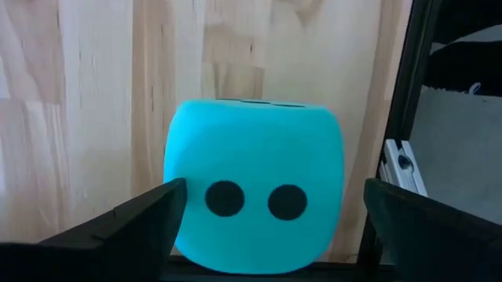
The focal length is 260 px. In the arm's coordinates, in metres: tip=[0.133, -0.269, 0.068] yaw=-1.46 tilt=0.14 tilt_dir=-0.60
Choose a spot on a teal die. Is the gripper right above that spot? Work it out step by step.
Teal die: pixel (255, 149)
Where the gripper would land: (276, 187)
Offset right in the picture ≈ -0.010 m
Offset up in the picture ≈ 0.018 m
Picture right, in the arm's axes = (cos(yaw), sin(yaw)) = (cos(-1.46), sin(-1.46)) = (0.111, -0.994)
Picture up, in the arm's axes = (-sin(yaw), cos(yaw)) = (0.994, 0.111)
Move = offset right × picture right + offset up × picture up = -0.010 × (0.111, -0.994) + 0.018 × (0.994, 0.111) = (0.017, 0.012) m
New position = tip + move = (0.133, -0.269) + (0.017, 0.012) = (0.150, -0.257) m
Length of the move = √(0.017² + 0.012²) = 0.021 m
Lined up (within 0.02 m)? 0.021 ≥ 0.02, so no
